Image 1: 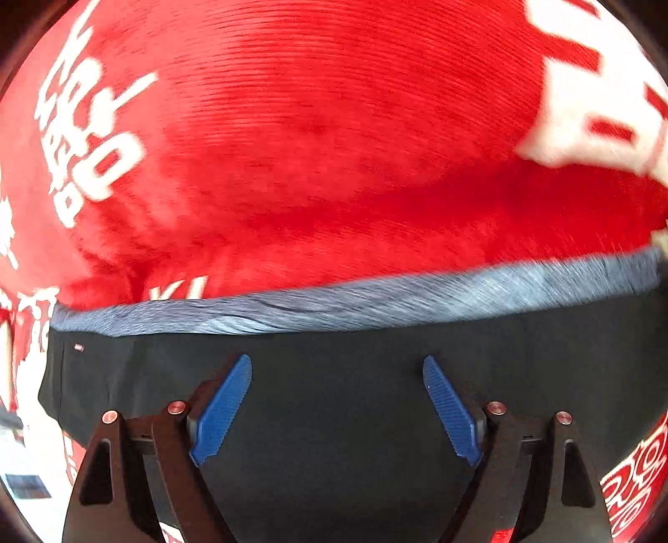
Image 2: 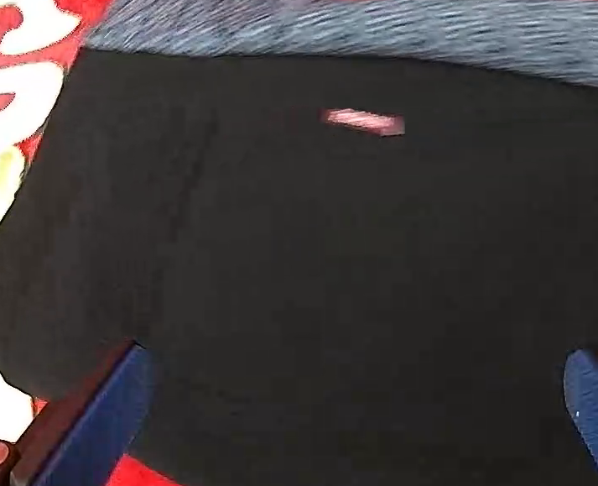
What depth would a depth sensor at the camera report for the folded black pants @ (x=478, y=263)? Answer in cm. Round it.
15 cm.
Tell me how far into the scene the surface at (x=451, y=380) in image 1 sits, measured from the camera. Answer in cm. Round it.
9 cm.
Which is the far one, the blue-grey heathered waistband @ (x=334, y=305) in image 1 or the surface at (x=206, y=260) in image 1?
The surface at (x=206, y=260) in image 1.
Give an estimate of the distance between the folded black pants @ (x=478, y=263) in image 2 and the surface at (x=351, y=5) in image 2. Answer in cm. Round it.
10 cm.
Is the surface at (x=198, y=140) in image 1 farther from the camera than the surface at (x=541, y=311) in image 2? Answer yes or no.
No.
